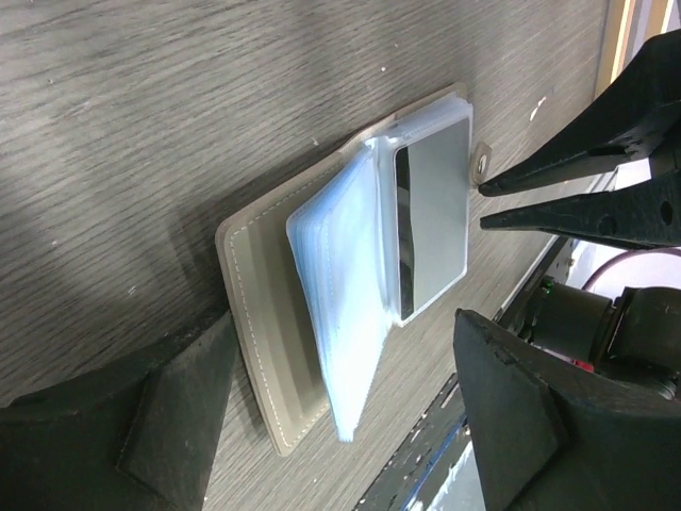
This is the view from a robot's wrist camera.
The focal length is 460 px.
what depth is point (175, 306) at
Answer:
135 mm
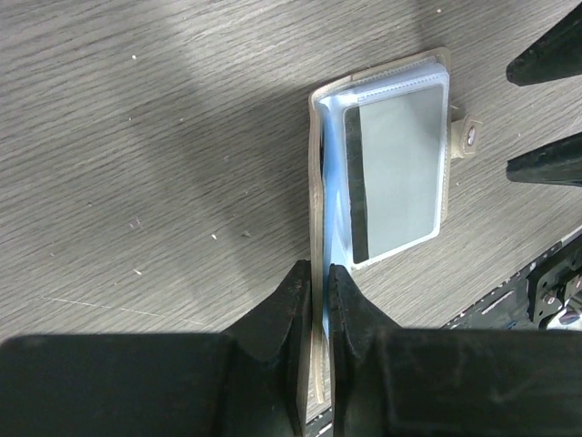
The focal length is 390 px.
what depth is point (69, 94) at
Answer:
134 mm
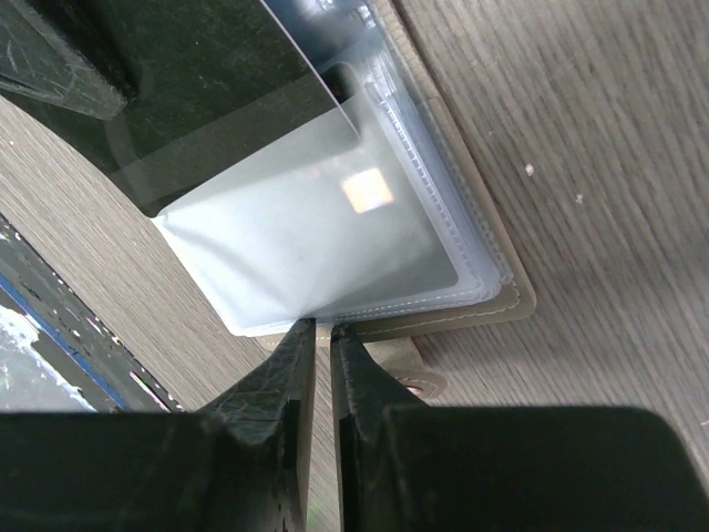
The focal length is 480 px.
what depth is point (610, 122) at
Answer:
90 mm
